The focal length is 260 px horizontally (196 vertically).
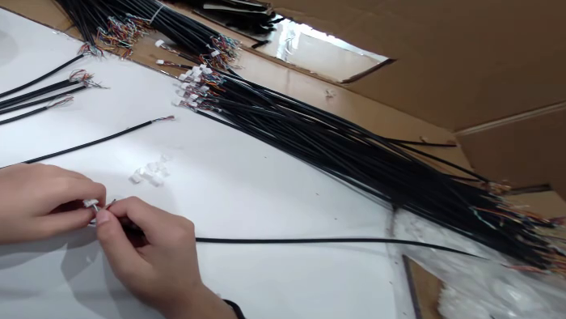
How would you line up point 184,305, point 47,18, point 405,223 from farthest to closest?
point 405,223
point 47,18
point 184,305

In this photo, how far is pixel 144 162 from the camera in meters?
0.254

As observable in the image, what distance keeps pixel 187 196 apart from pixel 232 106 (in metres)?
0.181

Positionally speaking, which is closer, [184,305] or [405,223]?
[184,305]

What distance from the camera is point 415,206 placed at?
48.1 cm

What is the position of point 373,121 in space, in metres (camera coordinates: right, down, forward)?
(0.131, -0.087, 0.585)

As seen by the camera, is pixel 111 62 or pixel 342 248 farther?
pixel 342 248

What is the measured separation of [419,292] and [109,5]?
1.903 ft

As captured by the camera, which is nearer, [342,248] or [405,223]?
[342,248]

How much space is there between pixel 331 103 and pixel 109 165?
0.421 meters

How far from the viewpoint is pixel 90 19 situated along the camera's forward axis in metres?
0.267

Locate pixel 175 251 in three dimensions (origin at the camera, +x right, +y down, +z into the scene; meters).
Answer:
(-0.060, 0.081, 0.168)

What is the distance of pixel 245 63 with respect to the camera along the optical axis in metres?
0.485

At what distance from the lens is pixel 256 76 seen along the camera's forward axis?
48.3 cm

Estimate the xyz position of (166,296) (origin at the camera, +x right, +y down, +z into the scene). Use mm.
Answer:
(-68, 123, 171)

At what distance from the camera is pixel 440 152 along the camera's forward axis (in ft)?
2.077

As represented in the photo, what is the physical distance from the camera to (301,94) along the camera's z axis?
52.0cm

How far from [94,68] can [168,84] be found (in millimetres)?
108

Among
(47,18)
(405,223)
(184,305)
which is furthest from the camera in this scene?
(405,223)

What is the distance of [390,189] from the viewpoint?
1.539 ft

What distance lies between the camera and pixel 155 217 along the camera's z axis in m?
0.170

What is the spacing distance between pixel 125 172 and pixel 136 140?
54mm

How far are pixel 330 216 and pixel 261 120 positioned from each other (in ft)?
0.563
